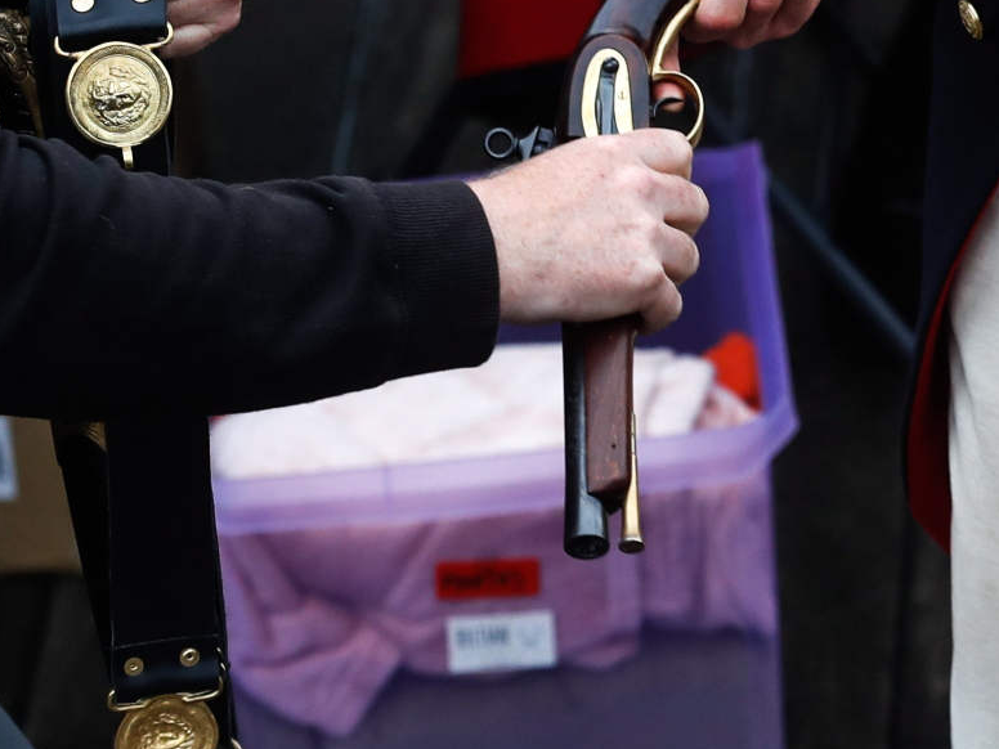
(1) Which one is closer up, the purple plastic crate at (540, 475) or the gold medallion at (119, 95)?
Solution: gold medallion
(2) is the gold medallion at (119, 95) over 0.1 feet wide
Write 1 for yes and 0 for no.
Solution: 1
(3) What's the as-the-crow-flies distance from the gold medallion at (119, 95) to the purple plastic crate at (540, 475), in feet? Just the number.
Solution: 2.2
